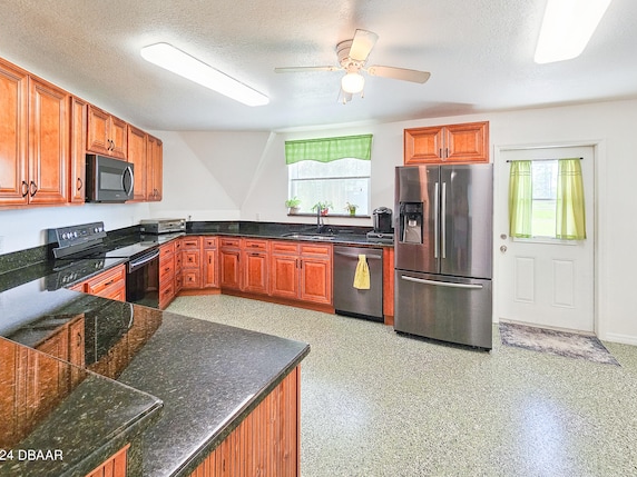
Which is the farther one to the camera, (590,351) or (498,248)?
(498,248)

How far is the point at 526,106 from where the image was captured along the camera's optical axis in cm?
345

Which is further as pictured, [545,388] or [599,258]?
[599,258]

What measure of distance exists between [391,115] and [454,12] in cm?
212

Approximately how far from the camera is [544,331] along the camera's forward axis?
3.59 metres

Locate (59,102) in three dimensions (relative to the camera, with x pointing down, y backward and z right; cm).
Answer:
(-105, -269, -199)

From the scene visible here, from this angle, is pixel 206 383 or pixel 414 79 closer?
pixel 206 383

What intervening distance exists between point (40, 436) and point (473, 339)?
324 centimetres

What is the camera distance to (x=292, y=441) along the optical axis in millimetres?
1179

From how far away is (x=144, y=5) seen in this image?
1.81 m

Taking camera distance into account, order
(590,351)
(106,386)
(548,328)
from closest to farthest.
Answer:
1. (106,386)
2. (590,351)
3. (548,328)

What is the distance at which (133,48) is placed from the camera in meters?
2.29

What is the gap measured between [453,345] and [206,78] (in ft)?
10.5

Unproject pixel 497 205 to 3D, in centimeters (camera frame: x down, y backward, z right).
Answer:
(-38, -382, 205)

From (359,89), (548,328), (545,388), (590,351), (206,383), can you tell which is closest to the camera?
(206,383)

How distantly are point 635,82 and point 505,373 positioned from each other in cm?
264

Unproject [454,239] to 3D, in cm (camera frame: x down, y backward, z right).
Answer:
(1, -316, 129)

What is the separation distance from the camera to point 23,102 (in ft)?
7.58

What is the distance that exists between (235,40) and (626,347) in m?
4.31

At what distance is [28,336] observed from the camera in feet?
4.07

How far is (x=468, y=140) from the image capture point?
11.3 feet

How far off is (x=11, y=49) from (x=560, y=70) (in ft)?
12.8

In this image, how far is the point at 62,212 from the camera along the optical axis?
10.6 ft
